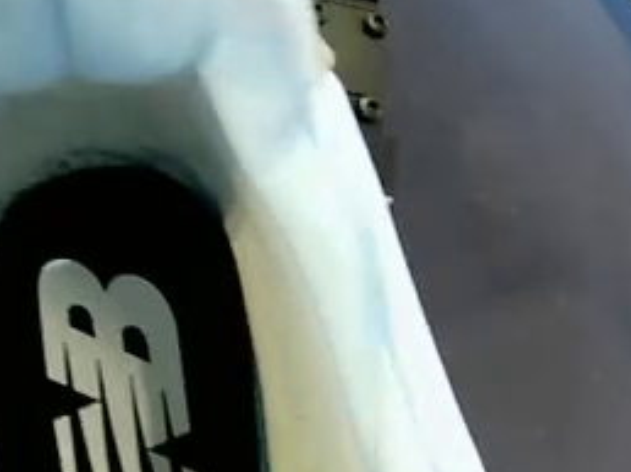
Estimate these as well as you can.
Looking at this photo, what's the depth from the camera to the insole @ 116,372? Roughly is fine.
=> 10 cm.
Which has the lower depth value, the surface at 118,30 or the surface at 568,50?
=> The surface at 118,30.
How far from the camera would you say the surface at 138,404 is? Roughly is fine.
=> 10 cm.
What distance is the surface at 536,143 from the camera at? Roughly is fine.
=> 21 cm.
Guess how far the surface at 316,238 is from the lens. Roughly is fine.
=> 6 cm.
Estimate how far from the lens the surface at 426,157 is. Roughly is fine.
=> 18 cm.
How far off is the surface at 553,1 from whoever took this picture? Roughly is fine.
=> 26 cm.
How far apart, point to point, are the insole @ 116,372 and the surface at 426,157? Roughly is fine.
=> 13 cm.
